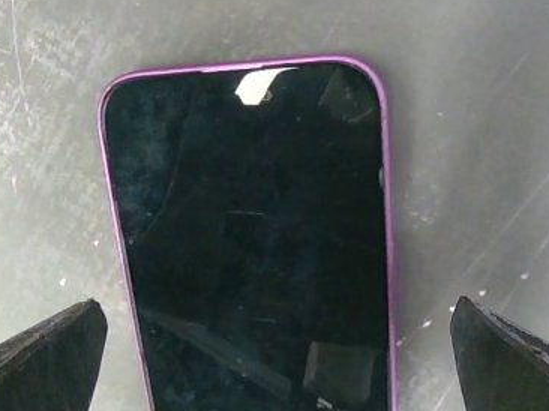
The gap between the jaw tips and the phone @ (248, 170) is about 37 millimetres.
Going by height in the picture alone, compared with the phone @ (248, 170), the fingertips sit lower.
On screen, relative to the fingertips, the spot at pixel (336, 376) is lower.
